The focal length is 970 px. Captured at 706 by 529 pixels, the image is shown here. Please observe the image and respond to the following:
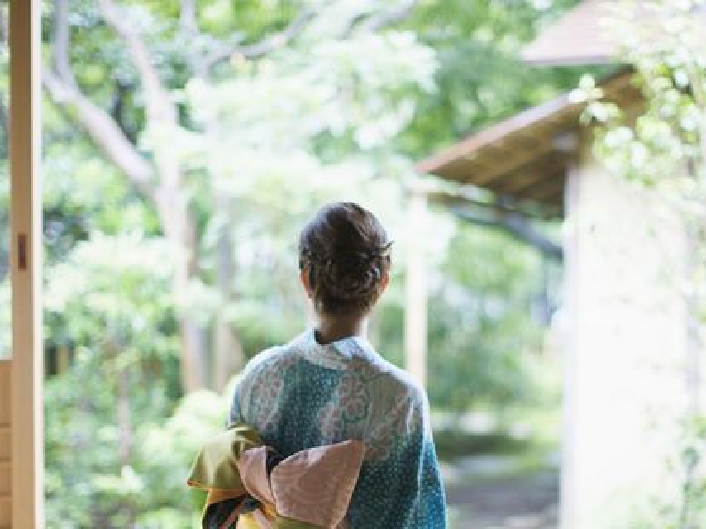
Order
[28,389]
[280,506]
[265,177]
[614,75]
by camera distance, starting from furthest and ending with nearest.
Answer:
[265,177], [614,75], [28,389], [280,506]

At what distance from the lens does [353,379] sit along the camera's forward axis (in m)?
1.78

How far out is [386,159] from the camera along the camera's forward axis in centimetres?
665

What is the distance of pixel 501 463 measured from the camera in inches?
385

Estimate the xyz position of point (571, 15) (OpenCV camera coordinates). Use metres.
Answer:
(1.18, -1.34, 5.20)

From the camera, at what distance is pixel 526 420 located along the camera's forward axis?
10.9m

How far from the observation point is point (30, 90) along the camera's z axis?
2.46 m

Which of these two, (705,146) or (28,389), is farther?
(705,146)

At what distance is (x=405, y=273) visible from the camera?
24.1 ft

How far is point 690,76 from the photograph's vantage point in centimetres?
382

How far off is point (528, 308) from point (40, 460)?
873cm

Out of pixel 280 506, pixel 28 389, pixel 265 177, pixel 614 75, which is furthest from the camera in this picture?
pixel 265 177

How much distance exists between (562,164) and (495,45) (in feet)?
4.30

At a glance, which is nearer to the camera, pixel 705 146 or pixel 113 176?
pixel 705 146

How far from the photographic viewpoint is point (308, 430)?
71.9 inches

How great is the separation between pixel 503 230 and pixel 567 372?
379cm

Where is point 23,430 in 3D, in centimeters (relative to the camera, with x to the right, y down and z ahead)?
(-81, 41, 245)

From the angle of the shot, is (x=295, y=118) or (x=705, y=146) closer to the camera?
(x=705, y=146)

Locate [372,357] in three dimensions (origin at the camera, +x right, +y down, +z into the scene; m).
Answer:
(0.04, 0.17, 1.79)

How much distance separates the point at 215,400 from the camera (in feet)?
19.3

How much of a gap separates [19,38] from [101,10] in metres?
3.46

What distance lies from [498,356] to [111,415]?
498cm

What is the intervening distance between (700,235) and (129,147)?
3834mm
